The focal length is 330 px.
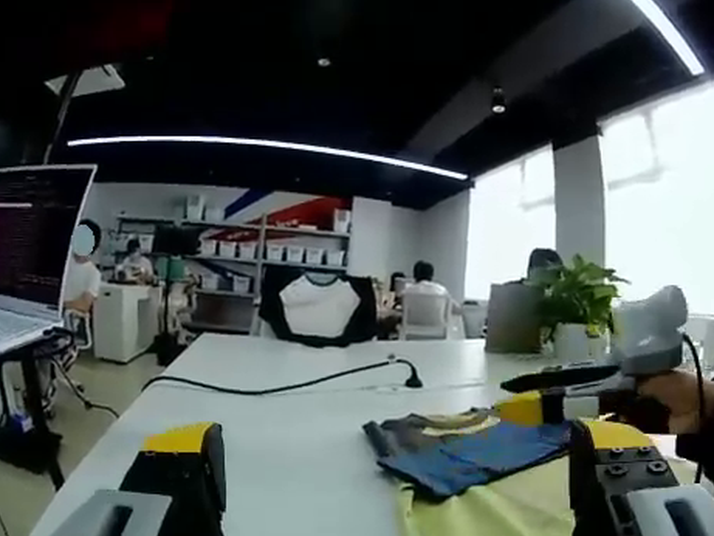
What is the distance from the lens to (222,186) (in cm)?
534.7

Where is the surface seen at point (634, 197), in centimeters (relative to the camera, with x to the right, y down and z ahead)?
(229.8, -63.8, 195.6)

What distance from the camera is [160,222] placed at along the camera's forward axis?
191.52 inches

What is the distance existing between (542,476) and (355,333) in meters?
1.020

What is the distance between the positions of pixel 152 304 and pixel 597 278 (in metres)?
4.217

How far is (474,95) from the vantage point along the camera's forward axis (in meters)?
2.625

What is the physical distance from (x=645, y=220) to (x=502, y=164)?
2232 mm

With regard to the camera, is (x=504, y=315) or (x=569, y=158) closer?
(x=504, y=315)

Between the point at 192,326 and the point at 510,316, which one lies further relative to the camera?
the point at 192,326

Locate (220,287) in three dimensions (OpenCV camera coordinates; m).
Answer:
(-2.229, 0.293, 4.974)

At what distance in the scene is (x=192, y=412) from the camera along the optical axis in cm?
41.5

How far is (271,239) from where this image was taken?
5264mm

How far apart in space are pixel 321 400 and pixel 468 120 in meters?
3.386

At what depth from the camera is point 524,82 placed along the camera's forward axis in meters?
2.225

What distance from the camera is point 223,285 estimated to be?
4993mm

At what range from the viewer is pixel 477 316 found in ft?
6.479

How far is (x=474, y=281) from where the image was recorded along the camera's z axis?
4.322 m

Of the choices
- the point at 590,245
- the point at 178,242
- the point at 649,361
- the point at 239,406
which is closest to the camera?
the point at 649,361

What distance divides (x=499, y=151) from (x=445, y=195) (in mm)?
1680

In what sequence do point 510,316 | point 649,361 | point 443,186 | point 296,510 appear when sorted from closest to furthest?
point 649,361
point 296,510
point 510,316
point 443,186

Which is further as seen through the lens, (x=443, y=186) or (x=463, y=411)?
(x=443, y=186)

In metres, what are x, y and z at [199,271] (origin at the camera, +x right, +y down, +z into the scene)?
(-2.633, 0.042, 4.956)

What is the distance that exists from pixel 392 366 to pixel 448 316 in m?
2.255
